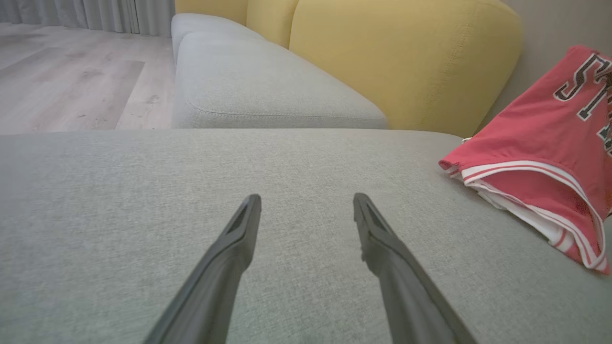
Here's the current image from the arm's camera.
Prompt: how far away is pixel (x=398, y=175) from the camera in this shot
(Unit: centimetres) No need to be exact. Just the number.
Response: 29

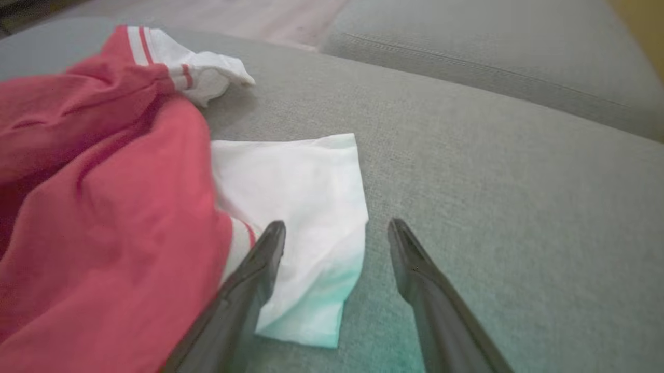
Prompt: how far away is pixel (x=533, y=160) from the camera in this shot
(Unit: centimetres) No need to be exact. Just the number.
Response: 18

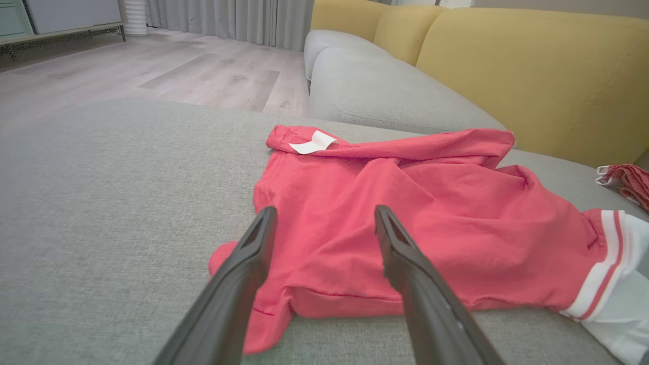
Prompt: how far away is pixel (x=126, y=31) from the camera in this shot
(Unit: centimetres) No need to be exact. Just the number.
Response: 236

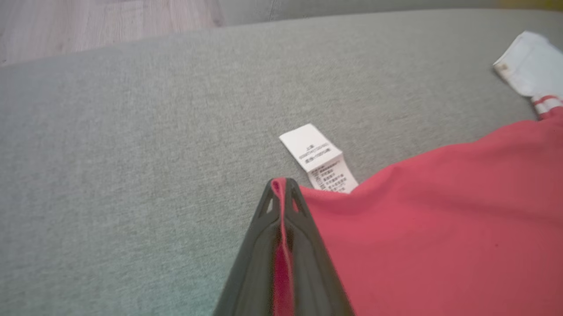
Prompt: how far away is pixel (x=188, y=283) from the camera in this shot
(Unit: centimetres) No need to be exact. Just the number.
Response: 10

